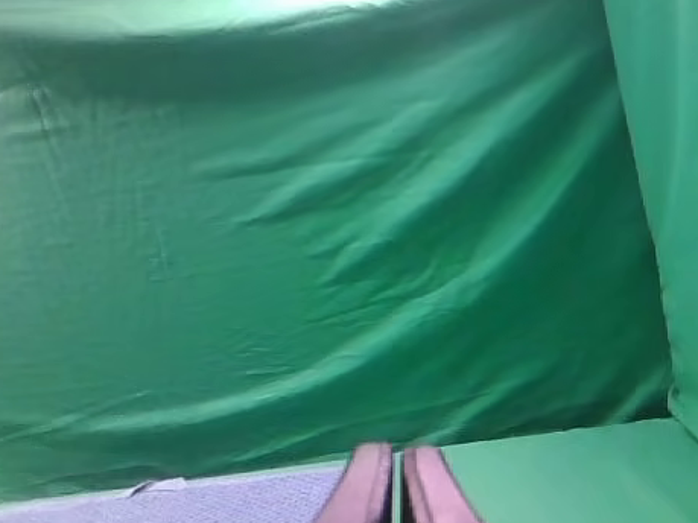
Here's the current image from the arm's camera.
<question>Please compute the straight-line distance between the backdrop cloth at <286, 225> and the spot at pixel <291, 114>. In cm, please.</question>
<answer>11 centimeters or so.</answer>
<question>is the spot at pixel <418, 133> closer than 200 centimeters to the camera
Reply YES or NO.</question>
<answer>YES</answer>
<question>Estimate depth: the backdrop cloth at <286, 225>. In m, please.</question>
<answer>The camera is 0.74 meters from the backdrop cloth at <286, 225>.</answer>
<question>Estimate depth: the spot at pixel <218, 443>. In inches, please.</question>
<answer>About 31 inches.</answer>
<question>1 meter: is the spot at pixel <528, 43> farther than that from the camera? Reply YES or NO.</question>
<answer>NO</answer>
